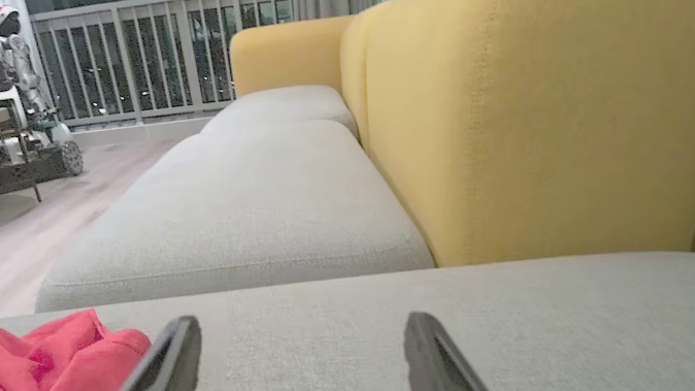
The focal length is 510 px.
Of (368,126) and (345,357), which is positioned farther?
(368,126)

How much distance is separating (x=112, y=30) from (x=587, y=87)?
4.084m

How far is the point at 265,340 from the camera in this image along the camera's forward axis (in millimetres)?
381

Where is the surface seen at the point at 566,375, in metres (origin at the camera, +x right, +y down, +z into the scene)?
(0.141, 0.115, 0.327)

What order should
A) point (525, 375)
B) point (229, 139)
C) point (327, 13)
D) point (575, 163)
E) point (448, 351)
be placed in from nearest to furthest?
1. point (448, 351)
2. point (525, 375)
3. point (575, 163)
4. point (229, 139)
5. point (327, 13)

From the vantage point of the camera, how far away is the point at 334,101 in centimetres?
219.6

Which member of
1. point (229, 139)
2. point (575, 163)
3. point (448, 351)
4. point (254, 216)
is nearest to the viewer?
point (448, 351)

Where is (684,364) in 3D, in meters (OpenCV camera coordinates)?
(0.220, 0.110, 0.337)

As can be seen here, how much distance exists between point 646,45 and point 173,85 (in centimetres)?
393.1

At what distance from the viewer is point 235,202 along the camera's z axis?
0.805m

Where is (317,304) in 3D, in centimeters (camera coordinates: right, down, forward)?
(-2.7, 9.7, 44.3)

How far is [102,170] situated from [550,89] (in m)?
2.983

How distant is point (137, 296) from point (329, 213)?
29.6 cm

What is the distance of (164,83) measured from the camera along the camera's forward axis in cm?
407.1

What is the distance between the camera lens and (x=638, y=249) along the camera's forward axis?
2.186 ft

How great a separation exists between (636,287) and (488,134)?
0.800 feet

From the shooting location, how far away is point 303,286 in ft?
1.607

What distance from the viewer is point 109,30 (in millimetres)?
3950

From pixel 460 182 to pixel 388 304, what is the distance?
0.887ft

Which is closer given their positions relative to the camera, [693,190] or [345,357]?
[345,357]

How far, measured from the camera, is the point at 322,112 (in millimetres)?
1899

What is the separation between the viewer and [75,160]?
3.022 metres

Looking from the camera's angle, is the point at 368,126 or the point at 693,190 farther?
the point at 368,126
